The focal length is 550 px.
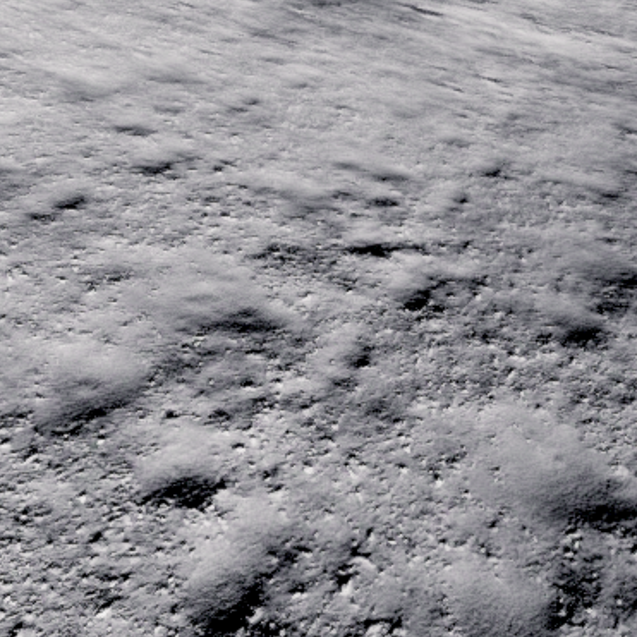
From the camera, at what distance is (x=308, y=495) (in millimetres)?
4987

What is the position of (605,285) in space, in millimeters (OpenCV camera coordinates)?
(4204, -490, 7787)

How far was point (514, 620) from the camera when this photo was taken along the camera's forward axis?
4462mm

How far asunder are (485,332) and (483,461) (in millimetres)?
1852

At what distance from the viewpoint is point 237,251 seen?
23.0 feet

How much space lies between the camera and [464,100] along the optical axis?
38.4 ft

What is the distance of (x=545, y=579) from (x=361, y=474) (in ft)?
5.82

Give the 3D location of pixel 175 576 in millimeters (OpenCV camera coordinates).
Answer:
(-1069, 1941, 4390)

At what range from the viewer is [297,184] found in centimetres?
827

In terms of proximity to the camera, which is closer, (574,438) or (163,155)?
(574,438)

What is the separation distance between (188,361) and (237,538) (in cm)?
186

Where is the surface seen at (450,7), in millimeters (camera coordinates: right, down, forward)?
(4108, -9651, 16208)

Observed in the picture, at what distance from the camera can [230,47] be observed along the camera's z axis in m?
11.1

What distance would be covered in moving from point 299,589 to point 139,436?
1906 millimetres

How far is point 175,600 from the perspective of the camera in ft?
14.1

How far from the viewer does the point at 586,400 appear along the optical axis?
6.19 meters

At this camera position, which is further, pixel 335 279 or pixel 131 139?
pixel 131 139

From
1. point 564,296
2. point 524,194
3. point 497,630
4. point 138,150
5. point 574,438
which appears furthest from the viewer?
point 524,194

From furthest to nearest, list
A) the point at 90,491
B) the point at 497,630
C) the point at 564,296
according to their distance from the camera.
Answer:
the point at 564,296 > the point at 90,491 > the point at 497,630

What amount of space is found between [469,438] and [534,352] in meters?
1.70

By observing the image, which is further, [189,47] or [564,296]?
[189,47]

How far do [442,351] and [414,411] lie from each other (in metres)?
0.99

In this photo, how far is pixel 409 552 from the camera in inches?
187
